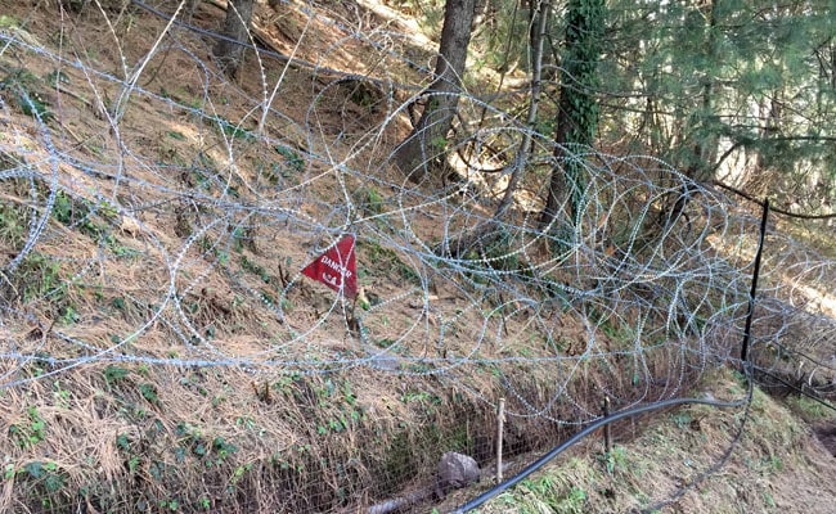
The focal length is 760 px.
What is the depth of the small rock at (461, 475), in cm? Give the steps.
Endpoints: (435, 472), (481, 472)
True span: about 25.0 cm
Span in the image = 481 - 435 = 46 px
Distance = focal length * true span / span in the image = 760 * 25.0 / 46 = 413.0 cm
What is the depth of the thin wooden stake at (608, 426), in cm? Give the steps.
Endpoints: (606, 395), (608, 456)
True span: about 35.4 cm
Span in the image = sqrt((608 - 606)^2 + (456 - 395)^2) = 61 px
Distance = focal length * true span / span in the image = 760 * 35.4 / 61 = 441.0 cm
